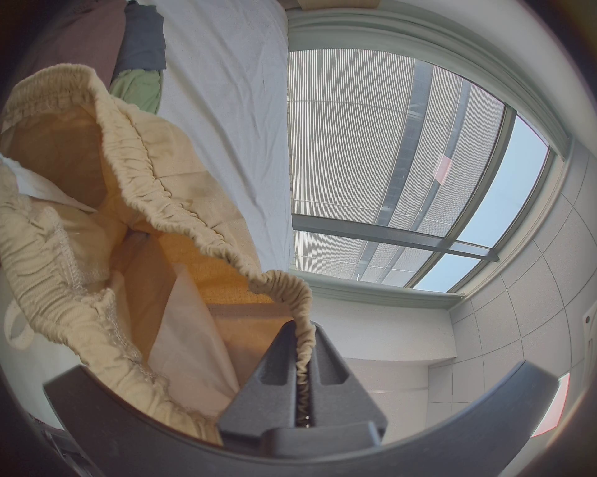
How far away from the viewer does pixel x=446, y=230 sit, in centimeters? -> Roughly 128.2 centimeters.
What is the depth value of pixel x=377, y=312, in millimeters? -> Roughly 2006 millimeters from the viewpoint.
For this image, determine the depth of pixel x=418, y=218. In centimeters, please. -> 129.2 centimeters or so.
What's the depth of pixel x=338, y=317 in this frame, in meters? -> Approximately 1.977 meters.
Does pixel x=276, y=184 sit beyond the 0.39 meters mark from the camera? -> yes
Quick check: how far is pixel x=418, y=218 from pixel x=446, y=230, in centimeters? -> Around 40.9 centimeters.
